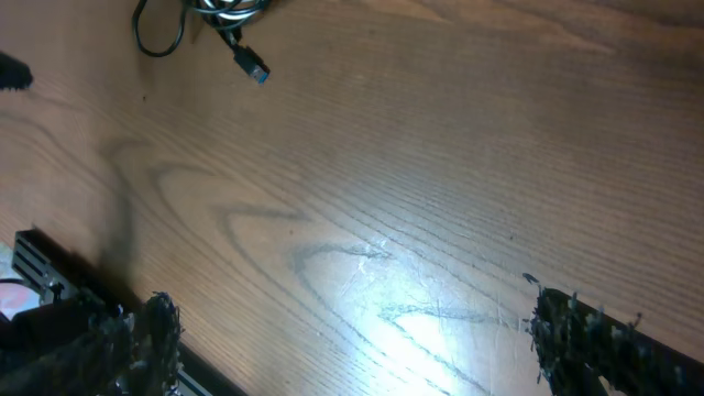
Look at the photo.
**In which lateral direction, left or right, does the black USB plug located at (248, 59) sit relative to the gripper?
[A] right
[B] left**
B

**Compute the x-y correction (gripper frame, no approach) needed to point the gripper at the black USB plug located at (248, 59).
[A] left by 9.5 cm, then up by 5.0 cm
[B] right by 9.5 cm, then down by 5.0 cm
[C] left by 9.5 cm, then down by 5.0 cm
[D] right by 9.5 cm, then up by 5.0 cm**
A

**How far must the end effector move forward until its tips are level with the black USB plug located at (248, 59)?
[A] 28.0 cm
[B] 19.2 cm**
A

